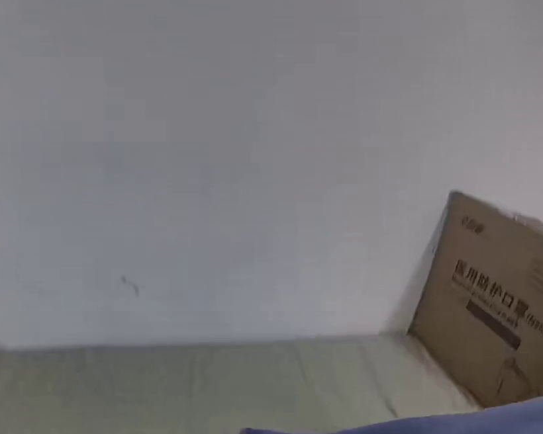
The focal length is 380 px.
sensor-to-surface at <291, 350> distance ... 98cm.
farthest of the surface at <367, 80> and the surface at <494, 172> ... The surface at <494, 172>.
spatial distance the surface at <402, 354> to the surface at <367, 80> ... 78cm.
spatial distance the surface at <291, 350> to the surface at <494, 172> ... 90cm.
